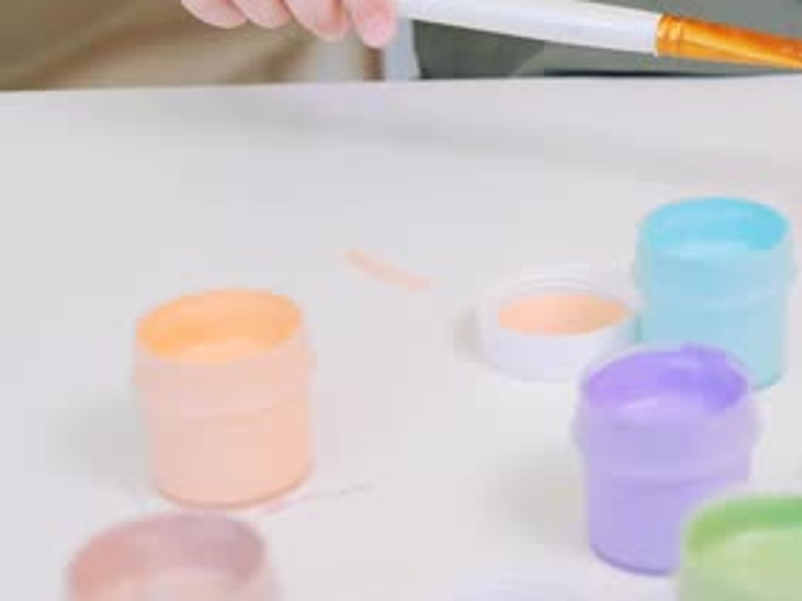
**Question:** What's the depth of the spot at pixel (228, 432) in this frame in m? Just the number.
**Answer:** 0.640

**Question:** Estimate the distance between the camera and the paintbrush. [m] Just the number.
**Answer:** 0.778

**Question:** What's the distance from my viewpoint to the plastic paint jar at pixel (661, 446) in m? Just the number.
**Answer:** 0.615

